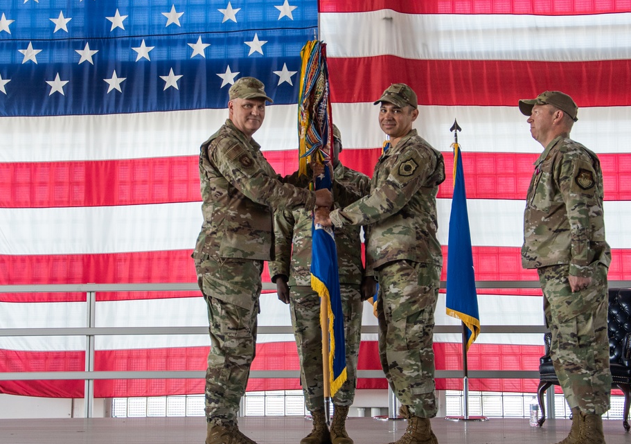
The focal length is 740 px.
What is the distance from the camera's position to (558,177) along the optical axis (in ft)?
9.49

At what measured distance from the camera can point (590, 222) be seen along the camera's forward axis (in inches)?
112

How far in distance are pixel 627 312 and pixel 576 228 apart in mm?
2196

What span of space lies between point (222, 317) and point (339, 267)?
28.7 inches

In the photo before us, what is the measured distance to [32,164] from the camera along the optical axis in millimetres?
6276

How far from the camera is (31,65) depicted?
642 cm

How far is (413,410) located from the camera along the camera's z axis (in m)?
2.79

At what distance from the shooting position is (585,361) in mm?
2765

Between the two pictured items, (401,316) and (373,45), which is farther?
(373,45)

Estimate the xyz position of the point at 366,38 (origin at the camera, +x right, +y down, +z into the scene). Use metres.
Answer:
(0.43, -1.54, 6.18)

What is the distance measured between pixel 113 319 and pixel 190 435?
2.44m

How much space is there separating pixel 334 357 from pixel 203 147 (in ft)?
3.29

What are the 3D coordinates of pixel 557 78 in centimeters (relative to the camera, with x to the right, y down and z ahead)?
(202, -120, 615)

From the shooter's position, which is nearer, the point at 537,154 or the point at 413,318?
the point at 413,318

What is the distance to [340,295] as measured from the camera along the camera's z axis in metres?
3.18

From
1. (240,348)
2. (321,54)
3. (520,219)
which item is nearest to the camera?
(240,348)

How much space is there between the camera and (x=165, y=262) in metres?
6.05

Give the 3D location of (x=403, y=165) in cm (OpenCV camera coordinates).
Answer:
(35, -22, 290)

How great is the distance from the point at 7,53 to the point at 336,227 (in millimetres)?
4631

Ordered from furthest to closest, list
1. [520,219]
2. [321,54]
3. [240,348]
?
[520,219]
[321,54]
[240,348]

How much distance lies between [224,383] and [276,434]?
3.69ft

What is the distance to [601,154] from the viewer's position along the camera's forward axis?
603 cm
